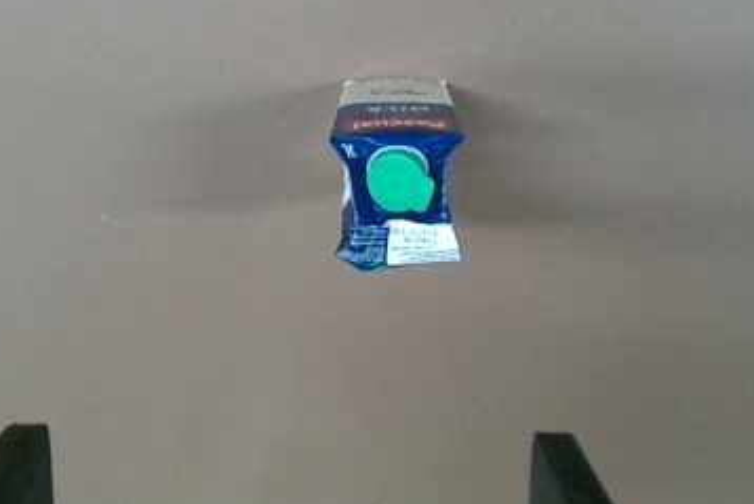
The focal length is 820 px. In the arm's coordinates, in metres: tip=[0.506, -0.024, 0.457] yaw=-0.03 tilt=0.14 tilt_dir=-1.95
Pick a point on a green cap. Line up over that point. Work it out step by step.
Green cap: at (401, 180)
Spot straight below the gripper: (347, 176)
Offset right in the image ≈ 0.028 m
Offset up in the image ≈ 0.000 m
Image right, in the arm's axes = (cos(yaw), sin(yaw)) = (cos(-0.03), sin(-0.03)) = (1.000, -0.030)
Image up, in the arm's axes = (-sin(yaw), cos(yaw)) = (0.030, 1.000)
Move = offset right · image right + offset up · image up = 0.028 · (1.000, -0.030) + 0.000 · (0.030, 1.000) = (0.028, -0.001) m
Goal = tip + move = (0.506, -0.024) + (0.028, -0.001) = (0.534, -0.025) m
Length of the move = √(0.028² + (-0.001)²) = 0.028 m
Already lined up (within 0.02 m)? 0.028 ≥ 0.02, so no
